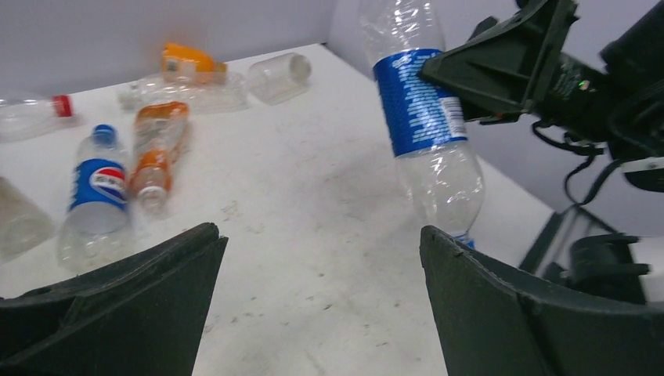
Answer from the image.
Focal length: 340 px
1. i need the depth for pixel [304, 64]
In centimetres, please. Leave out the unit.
72.9
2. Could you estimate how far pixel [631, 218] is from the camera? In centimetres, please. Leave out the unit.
64.3
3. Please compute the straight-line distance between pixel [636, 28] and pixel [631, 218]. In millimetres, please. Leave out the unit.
538
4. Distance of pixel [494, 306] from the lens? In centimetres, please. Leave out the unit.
7.9
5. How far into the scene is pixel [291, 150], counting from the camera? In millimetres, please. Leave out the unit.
604
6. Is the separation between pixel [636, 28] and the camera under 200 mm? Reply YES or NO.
NO
